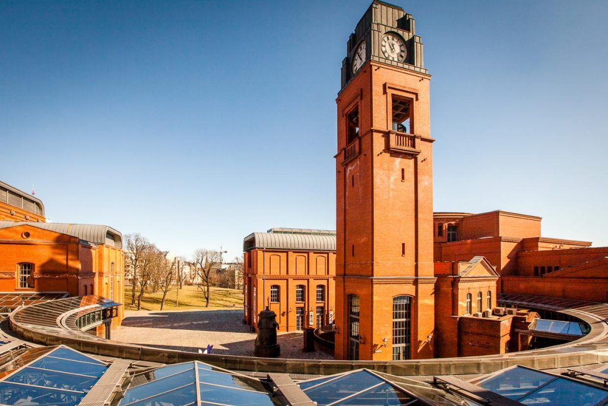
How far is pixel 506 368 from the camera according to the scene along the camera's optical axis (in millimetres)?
10422

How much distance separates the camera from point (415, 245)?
21750mm

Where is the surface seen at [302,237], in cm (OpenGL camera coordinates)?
(-18, -409, -4150)

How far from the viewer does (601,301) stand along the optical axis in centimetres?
2922

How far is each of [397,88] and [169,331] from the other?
32.3 m

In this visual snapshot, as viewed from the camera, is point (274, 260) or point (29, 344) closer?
point (29, 344)

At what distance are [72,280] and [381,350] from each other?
25.9 meters

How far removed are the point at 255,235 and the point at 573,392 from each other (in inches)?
1358

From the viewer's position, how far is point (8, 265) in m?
28.4

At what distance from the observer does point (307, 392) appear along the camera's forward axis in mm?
8016

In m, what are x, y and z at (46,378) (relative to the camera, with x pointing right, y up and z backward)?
(-5.88, -3.99, -7.96)

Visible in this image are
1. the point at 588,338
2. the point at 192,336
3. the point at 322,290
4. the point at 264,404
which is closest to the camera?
the point at 264,404

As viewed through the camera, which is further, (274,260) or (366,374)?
(274,260)

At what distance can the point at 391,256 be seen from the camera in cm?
2098

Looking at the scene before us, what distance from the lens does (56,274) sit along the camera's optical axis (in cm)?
2923

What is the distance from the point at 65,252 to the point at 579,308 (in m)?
42.5

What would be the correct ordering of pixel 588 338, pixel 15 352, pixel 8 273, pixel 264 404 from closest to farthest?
pixel 264 404 → pixel 15 352 → pixel 588 338 → pixel 8 273

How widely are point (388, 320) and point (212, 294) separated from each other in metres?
61.2

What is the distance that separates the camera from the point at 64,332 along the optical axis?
640 inches

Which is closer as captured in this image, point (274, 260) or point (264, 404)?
point (264, 404)

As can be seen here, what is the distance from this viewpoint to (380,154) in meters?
21.3

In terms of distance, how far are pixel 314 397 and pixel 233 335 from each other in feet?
101

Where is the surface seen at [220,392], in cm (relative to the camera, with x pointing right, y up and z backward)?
(-170, -387, -713)
